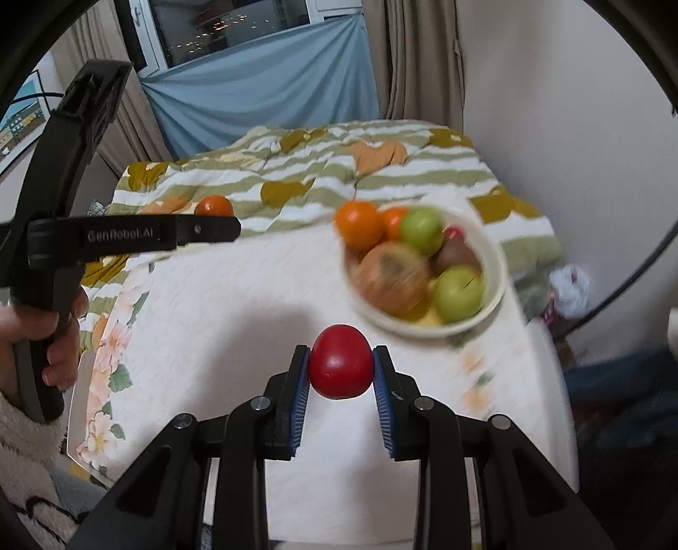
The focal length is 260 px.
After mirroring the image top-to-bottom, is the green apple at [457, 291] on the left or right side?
right

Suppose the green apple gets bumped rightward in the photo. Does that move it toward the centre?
no

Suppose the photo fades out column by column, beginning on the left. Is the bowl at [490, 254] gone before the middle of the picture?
no

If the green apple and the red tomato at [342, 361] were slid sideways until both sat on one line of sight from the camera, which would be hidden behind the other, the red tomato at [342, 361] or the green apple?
the green apple

